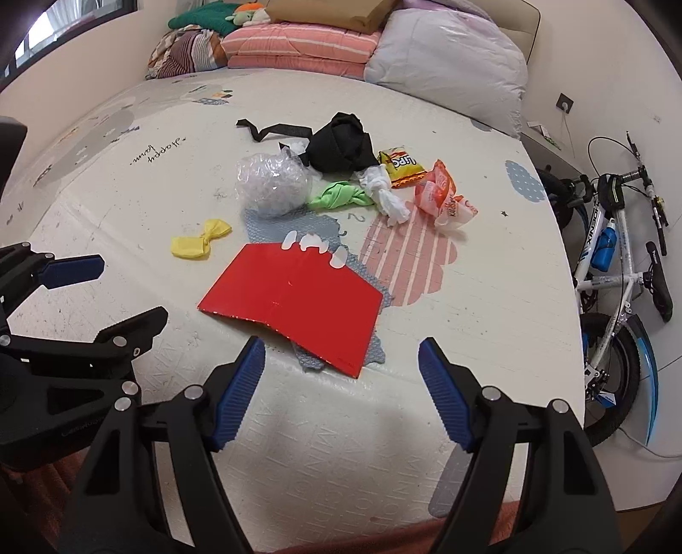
Which is the closer of the two, the red card at pixel 294,298 or the yellow wrapper at pixel 200,239?
Answer:
the red card
what is distance between the yellow wrapper at pixel 200,239 and the surface at 372,421
I need it in cm. No need to be exact.
Answer:
24cm
What's the z-distance of the surface at 229,454 from the camera? I need it in cm. No need to be exact.
Answer:
16cm
Looking at this photo, what's the depth of the surface at 338,361? I need it in cm. No need to be exact.
Answer:
19cm
the camera and the surface at 131,165 more than 70cm apart?
Answer:
no
What is the distance between the camera and the surface at 284,399? I need it in cm. No need to be exact.
Answer:
19cm
I'd like the distance from the camera to the surface at 320,478. I need it in cm. No need to be exact.
Answer:
15cm
What depth would a depth sensor at the camera report for the surface at 346,295? I need it in cm. No need to be exact.
Answer:
22cm
